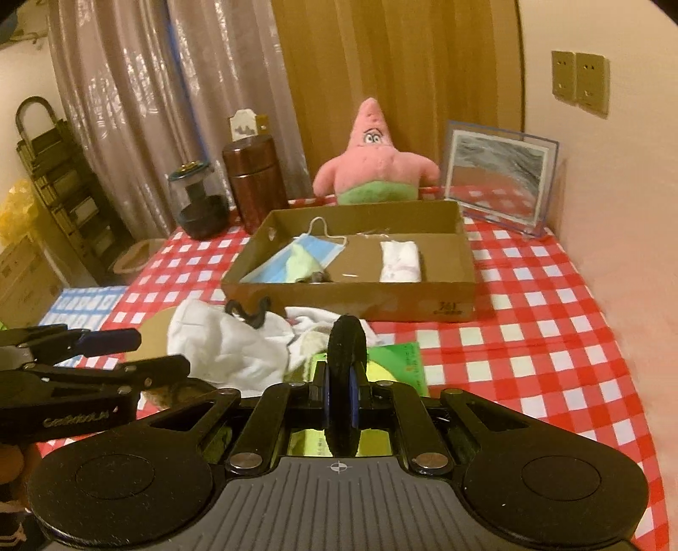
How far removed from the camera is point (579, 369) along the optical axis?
0.29 meters

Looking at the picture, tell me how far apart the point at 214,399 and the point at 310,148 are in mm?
682

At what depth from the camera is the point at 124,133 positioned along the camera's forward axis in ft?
4.67

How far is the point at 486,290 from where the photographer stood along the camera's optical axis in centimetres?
41.5

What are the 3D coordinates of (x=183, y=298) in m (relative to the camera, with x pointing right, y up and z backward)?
(-0.279, -0.009, -0.524)

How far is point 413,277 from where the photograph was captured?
0.42m

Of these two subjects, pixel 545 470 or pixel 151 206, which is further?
pixel 151 206

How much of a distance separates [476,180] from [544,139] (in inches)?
6.20

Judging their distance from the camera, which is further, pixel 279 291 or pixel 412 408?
pixel 279 291

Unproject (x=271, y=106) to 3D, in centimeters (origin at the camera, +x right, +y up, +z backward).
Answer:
(-33.8, 93.6, -137.0)

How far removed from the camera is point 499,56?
1.485 feet

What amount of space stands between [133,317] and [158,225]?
1695mm

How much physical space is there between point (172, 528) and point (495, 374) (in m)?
0.35

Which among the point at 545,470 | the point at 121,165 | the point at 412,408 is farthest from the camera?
the point at 121,165

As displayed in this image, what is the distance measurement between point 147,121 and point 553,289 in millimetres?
1999

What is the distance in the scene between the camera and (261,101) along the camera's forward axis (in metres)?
1.33

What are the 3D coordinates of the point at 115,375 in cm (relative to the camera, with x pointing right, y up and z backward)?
(-11.4, -4.2, -12.9)

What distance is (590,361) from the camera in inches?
11.33

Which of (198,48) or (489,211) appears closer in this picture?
(489,211)

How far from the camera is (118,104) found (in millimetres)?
1288

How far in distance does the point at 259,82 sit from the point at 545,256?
146.3cm

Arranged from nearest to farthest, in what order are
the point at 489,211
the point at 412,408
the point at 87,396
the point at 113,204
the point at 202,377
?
the point at 412,408, the point at 87,396, the point at 202,377, the point at 489,211, the point at 113,204

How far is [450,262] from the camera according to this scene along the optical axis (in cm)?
47.3
